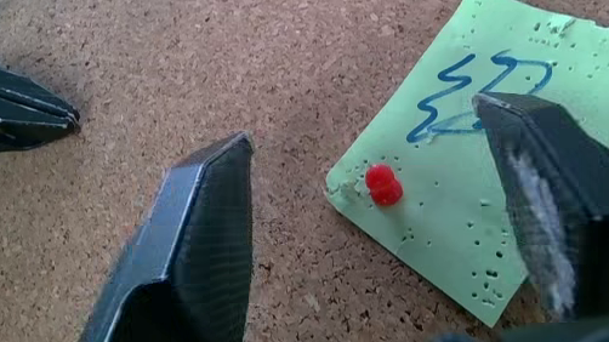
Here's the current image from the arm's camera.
**Okay, and how long is the red pushpin? Roughly is fine.**
That's around 1 cm.

**How far does the red pushpin sit from the green note? Roughly is fine.**
Somewhere around 2 cm.

